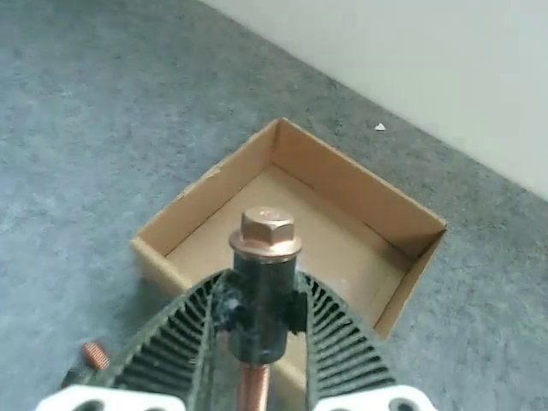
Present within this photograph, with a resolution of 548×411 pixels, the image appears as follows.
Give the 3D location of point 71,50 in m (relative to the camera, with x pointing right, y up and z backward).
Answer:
(-0.217, 0.159, -0.396)

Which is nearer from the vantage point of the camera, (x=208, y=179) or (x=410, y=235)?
(x=208, y=179)

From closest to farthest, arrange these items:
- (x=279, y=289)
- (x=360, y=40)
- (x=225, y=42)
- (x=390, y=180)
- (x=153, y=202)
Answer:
(x=279, y=289)
(x=153, y=202)
(x=390, y=180)
(x=360, y=40)
(x=225, y=42)

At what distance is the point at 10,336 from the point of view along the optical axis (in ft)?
0.77

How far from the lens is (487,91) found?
34.7cm

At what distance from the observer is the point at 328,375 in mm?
83

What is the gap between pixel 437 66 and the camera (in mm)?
360

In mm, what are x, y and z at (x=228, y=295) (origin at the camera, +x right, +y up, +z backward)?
(-16, -26, -109)

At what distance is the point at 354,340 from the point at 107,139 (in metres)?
0.31

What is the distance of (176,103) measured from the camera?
37.5 centimetres

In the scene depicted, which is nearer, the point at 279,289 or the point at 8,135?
the point at 279,289

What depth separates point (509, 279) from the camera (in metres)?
0.32

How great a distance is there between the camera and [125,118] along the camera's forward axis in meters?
0.35

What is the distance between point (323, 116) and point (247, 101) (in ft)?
0.26

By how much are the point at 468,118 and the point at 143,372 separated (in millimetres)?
376

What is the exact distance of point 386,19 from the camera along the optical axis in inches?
14.22

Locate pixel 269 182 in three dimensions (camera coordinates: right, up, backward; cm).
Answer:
(-1.2, 2.0, -33.1)

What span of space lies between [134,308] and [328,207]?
0.549 ft

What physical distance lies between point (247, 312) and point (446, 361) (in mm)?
214

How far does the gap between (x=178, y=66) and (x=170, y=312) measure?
36.4 centimetres

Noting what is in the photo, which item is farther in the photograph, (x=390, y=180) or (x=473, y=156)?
(x=473, y=156)

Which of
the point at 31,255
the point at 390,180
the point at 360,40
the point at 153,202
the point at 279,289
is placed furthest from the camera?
the point at 360,40

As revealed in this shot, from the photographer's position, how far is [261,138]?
0.30 m
